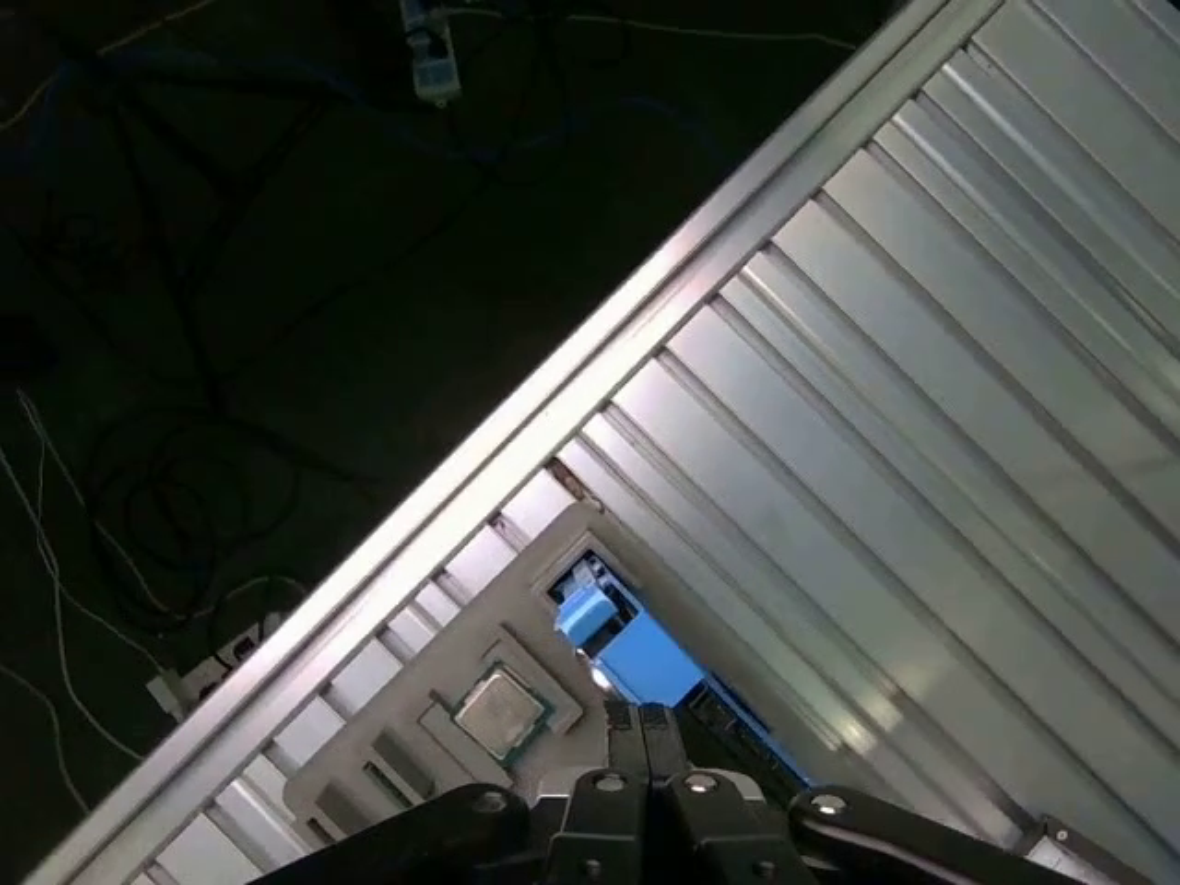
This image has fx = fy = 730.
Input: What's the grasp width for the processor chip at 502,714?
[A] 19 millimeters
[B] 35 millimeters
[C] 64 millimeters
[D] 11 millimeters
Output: B
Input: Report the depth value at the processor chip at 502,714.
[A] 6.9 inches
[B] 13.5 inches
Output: B
